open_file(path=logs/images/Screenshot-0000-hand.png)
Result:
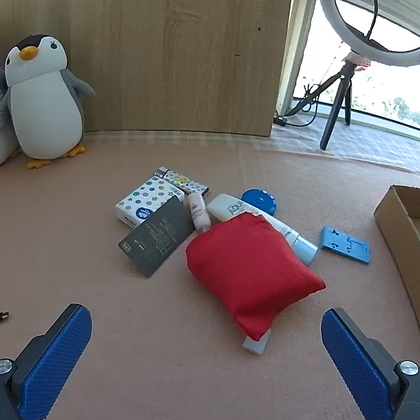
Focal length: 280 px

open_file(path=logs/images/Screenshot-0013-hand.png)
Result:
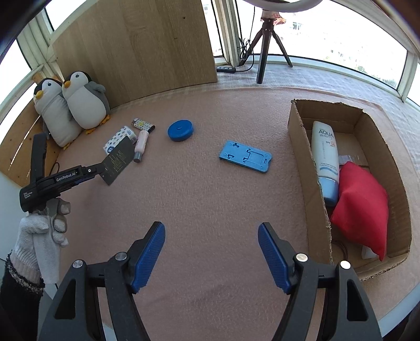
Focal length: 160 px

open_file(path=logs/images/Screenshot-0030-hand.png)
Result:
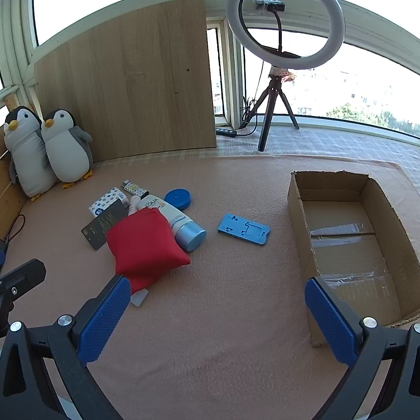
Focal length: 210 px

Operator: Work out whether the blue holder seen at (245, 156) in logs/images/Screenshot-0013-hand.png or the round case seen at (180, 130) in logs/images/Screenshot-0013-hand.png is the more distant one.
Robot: round case
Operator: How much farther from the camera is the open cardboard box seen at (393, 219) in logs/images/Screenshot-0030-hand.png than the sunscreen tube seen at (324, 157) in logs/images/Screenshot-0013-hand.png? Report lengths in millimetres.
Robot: 59
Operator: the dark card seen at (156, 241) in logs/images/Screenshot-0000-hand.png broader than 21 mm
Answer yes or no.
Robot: yes
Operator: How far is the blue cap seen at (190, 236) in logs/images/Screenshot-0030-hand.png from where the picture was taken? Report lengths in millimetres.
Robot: 294
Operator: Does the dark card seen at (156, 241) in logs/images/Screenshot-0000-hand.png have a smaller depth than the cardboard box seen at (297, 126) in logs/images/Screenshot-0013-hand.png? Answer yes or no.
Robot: no
